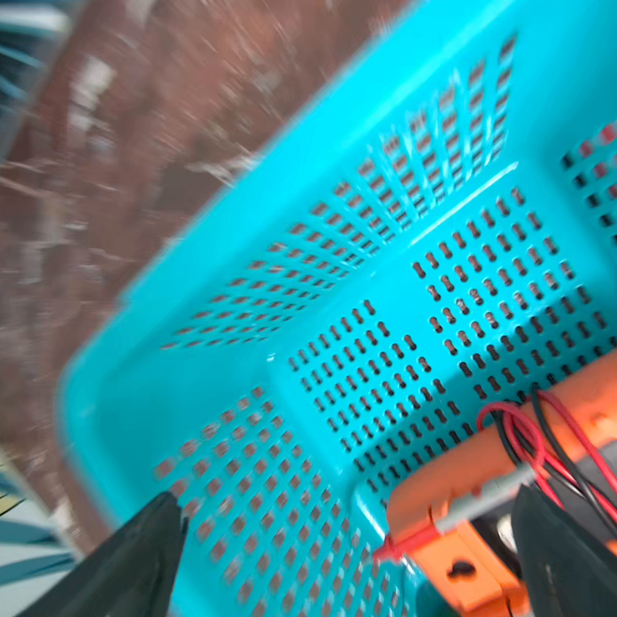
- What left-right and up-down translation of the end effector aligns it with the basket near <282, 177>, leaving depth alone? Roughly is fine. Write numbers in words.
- left: twenty-one millimetres, up: seventy-three millimetres
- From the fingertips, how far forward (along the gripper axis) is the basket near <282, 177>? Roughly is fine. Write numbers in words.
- fifty-two millimetres
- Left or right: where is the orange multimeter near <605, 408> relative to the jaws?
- right
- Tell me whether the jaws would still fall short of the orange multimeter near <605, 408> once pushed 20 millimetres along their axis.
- yep
